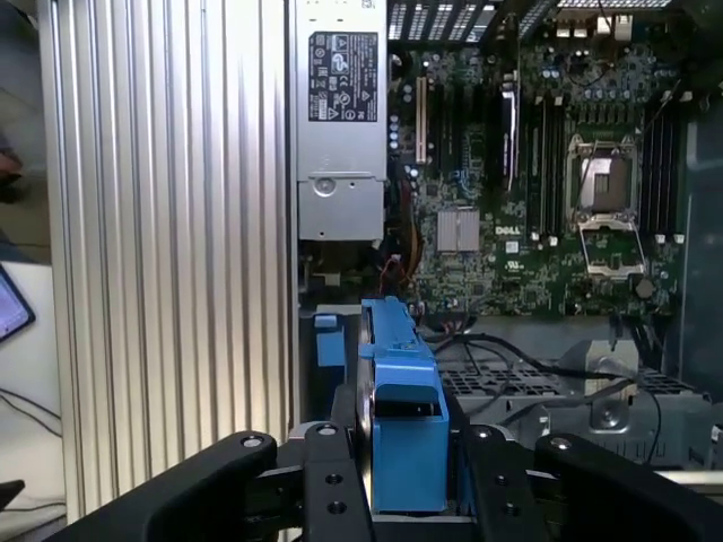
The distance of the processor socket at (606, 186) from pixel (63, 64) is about 600 mm.
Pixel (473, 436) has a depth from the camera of 115 mm.
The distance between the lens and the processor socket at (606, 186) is 478 mm.
